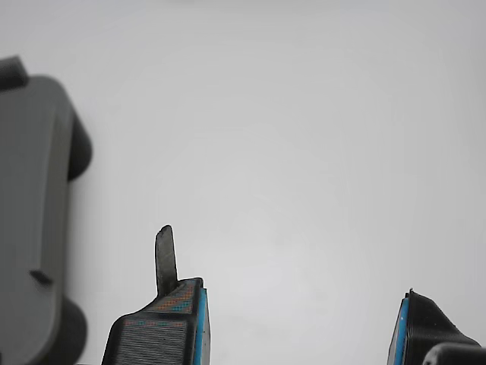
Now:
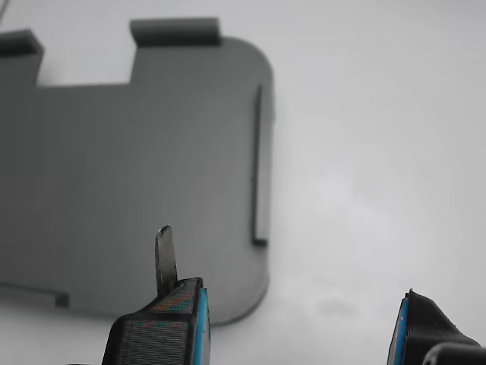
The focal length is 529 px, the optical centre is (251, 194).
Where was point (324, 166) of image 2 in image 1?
[144, 203]
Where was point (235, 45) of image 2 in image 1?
[39, 84]
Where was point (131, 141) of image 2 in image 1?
out of view
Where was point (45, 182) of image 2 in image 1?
out of view
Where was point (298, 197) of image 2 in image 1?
[117, 238]
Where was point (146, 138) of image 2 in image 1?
out of view
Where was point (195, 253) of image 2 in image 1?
out of view
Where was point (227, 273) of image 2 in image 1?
[18, 312]
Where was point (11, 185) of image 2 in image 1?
out of view
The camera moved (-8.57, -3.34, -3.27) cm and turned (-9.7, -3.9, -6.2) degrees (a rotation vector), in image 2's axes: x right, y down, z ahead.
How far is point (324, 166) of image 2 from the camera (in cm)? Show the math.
In image 1: (144, 203)
Lens distortion: small
Corrected for the turn = (144, 203) rotated by (9.7, 3.9, 6.2) degrees = (184, 104)
Parallax in x = 184 - 324 = -140 px
Pixels from centre = 184 - 251 = -67 px
Depth = (focal length * move right - pixels from centre * move ahead) / parallax = (529 * (-8.57) - (-67) * (-3.27)) / (-140) = (-4533.53 - 219.09) / (-140) = -4752.62 / (-140) = 33.9 cm
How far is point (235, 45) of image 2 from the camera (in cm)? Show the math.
In image 1: (39, 84)
Lens distortion: too large to triangulate
Depth ≈ 29.9 cm
